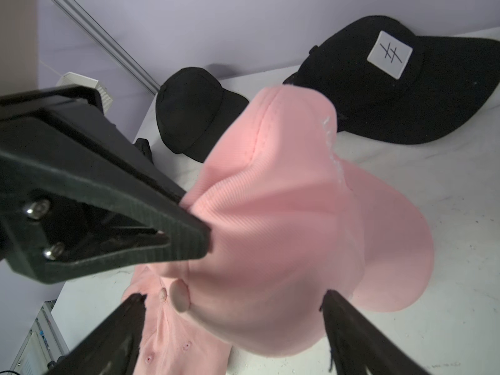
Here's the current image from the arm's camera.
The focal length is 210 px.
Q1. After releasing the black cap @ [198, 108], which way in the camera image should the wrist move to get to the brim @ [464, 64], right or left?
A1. right

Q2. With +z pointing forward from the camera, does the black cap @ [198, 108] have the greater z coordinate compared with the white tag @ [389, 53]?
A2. yes

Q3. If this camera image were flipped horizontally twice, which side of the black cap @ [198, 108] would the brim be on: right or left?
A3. right

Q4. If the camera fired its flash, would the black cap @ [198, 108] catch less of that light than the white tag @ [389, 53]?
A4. yes

